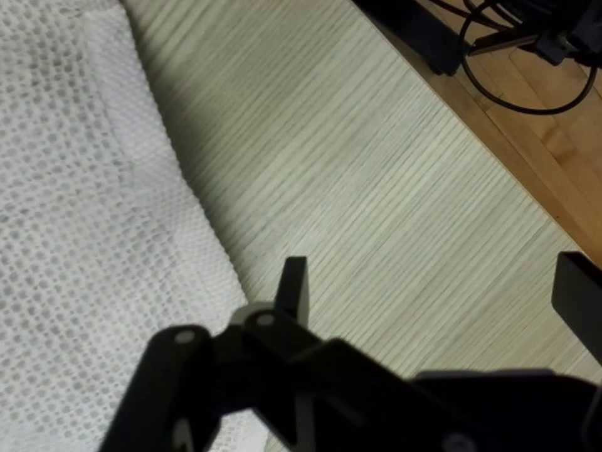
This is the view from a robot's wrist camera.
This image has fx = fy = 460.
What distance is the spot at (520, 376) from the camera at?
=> 90 mm
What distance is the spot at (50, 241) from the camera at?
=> 213 mm
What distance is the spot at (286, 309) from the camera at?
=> 123 mm
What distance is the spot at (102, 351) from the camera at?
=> 227 mm
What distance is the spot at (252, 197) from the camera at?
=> 249 mm
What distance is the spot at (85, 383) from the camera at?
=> 228 mm
